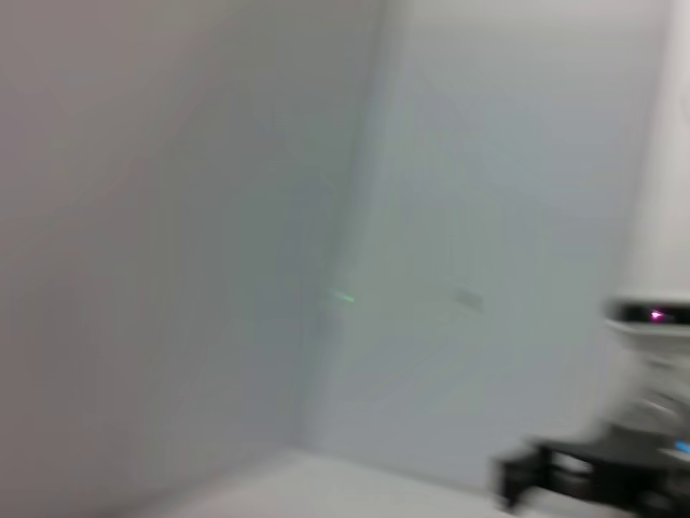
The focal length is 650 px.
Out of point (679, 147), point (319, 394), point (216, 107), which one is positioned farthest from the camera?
point (319, 394)

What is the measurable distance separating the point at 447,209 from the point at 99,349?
1.776ft

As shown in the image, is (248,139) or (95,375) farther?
(248,139)

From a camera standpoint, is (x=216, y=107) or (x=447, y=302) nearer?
(x=216, y=107)

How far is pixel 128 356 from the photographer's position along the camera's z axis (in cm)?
65.3

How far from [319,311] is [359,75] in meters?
0.36

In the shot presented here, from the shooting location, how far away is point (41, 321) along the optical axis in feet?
1.84

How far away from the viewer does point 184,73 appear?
2.207 feet

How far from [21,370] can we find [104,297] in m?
0.10

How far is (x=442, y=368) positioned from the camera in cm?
93.7

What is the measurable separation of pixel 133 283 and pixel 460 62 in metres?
0.61

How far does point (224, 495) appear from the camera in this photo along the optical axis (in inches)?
30.54

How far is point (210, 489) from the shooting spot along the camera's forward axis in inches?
30.97

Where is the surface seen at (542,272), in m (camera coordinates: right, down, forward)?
(0.278, 0.014, 0.893)

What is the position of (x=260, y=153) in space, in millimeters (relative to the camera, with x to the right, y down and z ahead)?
(-94, -131, 795)

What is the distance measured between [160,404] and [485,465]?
1.489 ft

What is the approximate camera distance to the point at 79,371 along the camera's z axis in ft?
1.98

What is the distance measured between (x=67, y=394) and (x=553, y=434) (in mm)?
598

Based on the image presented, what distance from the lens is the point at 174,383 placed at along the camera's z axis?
71.6 centimetres

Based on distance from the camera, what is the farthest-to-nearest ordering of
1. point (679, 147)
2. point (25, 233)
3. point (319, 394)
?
point (319, 394), point (679, 147), point (25, 233)

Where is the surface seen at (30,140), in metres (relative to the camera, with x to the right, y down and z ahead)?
(-0.247, -0.098, 0.533)

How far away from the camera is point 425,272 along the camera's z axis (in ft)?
3.17
